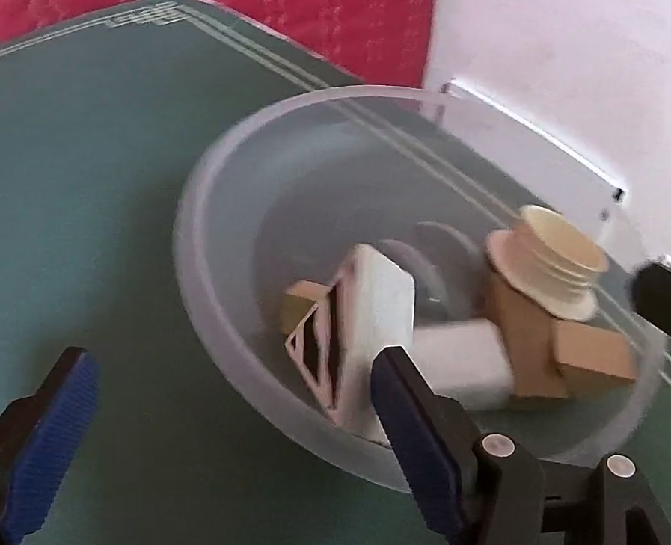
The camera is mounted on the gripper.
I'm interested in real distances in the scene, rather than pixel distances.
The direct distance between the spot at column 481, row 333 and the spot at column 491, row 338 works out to 5 mm.
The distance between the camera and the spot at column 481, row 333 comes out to 171 mm.
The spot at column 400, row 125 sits 272 mm from the camera.
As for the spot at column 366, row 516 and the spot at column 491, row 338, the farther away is the spot at column 491, row 338.
